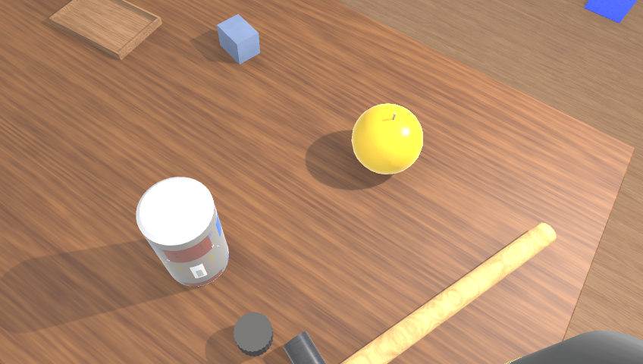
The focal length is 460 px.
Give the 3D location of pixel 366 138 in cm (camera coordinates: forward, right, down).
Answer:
(51.9, 5.0, -4.9)

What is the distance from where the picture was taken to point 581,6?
1873 millimetres

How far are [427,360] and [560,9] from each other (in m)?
1.849

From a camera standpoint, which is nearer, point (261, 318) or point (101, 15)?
point (261, 318)

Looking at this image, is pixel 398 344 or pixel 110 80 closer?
pixel 398 344

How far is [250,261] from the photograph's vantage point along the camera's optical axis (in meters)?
0.506

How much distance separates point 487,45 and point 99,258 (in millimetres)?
1616

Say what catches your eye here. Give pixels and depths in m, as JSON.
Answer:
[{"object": "cap", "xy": [253, 334], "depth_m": 0.442}, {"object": "can", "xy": [183, 230], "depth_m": 0.389}, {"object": "tray", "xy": [107, 24], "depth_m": 0.666}, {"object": "block", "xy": [239, 39], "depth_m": 0.620}]

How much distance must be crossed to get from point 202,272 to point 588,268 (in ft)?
1.394

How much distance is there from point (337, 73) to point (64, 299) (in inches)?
16.95

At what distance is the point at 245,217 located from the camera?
531mm

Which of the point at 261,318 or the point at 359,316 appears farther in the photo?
the point at 359,316

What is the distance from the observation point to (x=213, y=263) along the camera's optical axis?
456 millimetres

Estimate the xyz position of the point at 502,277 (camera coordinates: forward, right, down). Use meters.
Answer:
(0.494, 0.193, 0.102)

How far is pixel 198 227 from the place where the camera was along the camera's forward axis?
0.391 m

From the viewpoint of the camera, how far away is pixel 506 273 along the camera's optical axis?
495mm

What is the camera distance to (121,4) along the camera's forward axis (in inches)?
27.07

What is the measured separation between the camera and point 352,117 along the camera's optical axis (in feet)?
2.009
